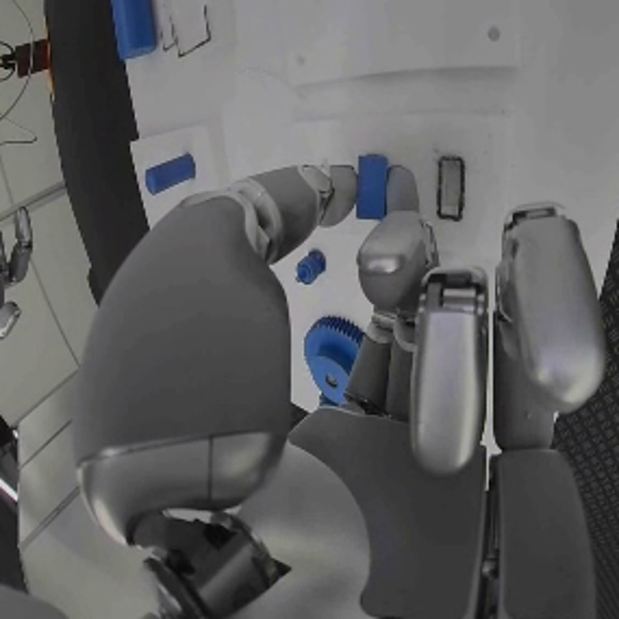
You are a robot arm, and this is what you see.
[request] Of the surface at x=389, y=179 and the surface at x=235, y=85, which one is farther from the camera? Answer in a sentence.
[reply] As for the surface at x=235, y=85 and the surface at x=389, y=179, the farther away is the surface at x=235, y=85.
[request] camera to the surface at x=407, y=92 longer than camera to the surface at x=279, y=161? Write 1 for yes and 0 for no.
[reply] 0
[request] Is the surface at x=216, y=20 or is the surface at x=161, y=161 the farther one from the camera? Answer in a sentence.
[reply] Between the surface at x=216, y=20 and the surface at x=161, y=161, the greater distance from the camera belongs to the surface at x=161, y=161.
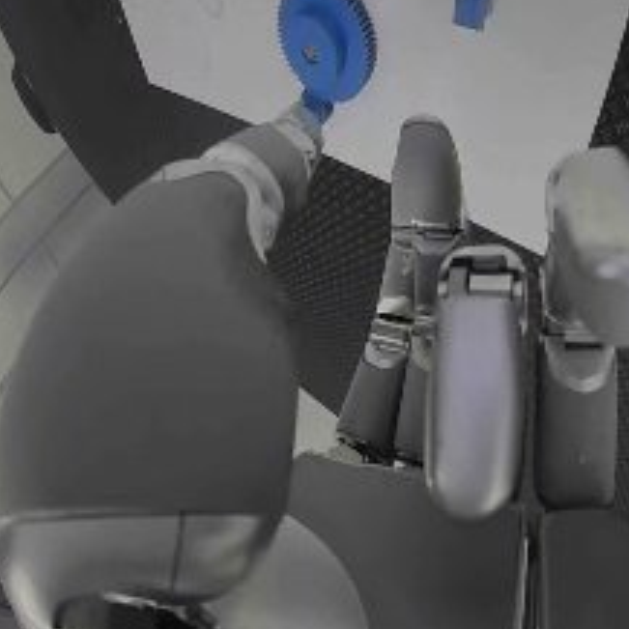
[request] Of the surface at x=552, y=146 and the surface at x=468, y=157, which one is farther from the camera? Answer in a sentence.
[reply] As for the surface at x=468, y=157 and the surface at x=552, y=146, the farther away is the surface at x=468, y=157.
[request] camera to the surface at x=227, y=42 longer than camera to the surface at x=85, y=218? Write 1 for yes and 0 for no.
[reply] 0
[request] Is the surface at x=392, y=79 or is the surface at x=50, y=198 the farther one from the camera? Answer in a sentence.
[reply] Between the surface at x=392, y=79 and the surface at x=50, y=198, the greater distance from the camera belongs to the surface at x=50, y=198.
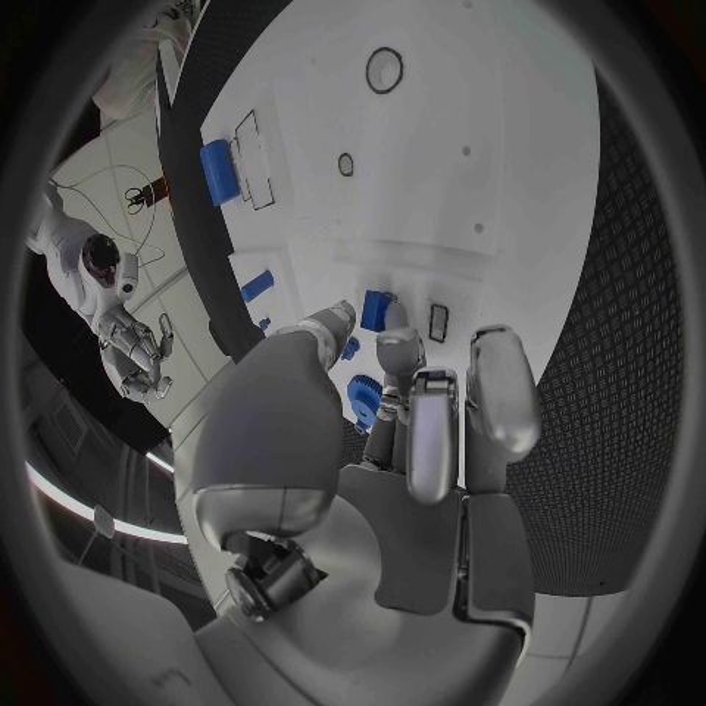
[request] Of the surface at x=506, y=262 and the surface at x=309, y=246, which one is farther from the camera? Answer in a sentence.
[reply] As for the surface at x=309, y=246 and the surface at x=506, y=262, the farther away is the surface at x=309, y=246.
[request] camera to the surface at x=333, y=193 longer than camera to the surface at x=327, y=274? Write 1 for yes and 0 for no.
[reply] 0
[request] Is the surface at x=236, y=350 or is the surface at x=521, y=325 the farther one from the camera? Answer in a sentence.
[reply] Between the surface at x=236, y=350 and the surface at x=521, y=325, the greater distance from the camera belongs to the surface at x=236, y=350.
